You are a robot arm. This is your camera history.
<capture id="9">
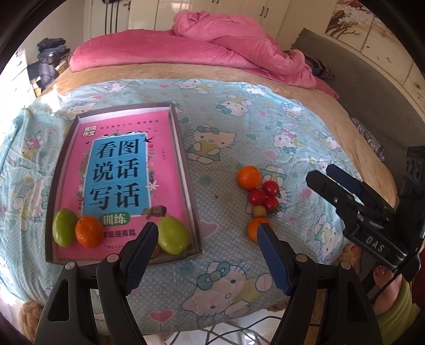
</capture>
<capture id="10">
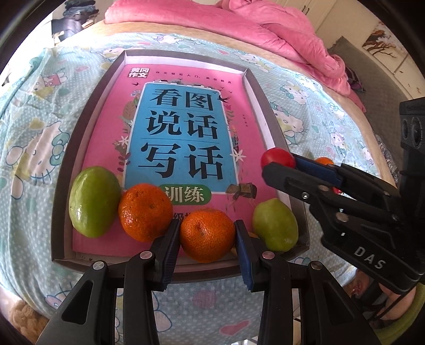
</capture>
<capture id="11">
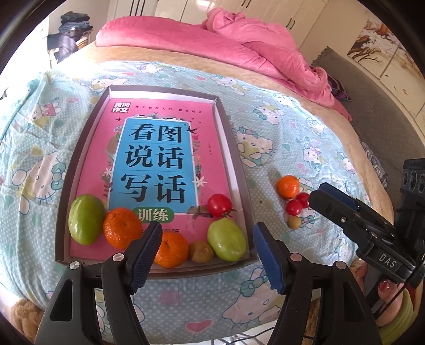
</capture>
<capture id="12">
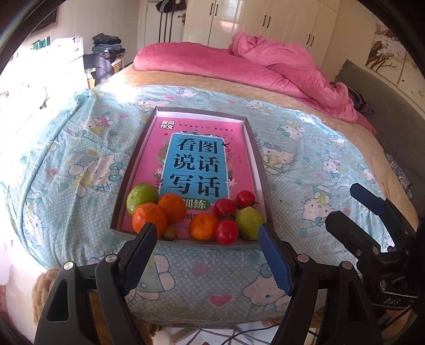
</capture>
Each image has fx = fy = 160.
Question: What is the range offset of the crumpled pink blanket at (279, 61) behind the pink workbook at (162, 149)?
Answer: 0.381 m

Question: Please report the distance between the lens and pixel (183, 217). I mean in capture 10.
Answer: 0.139 m

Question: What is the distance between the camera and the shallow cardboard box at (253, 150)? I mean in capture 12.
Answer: 0.320 m

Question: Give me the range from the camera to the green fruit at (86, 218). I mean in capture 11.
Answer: 0.121 m

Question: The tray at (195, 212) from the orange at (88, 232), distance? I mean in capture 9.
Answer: 0.141 m

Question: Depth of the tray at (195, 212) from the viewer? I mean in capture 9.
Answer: 0.208 m

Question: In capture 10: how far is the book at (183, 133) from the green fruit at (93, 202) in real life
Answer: 0.118 m

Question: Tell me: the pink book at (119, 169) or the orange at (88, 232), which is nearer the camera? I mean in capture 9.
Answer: the orange

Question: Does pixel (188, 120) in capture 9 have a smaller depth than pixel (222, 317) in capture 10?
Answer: no

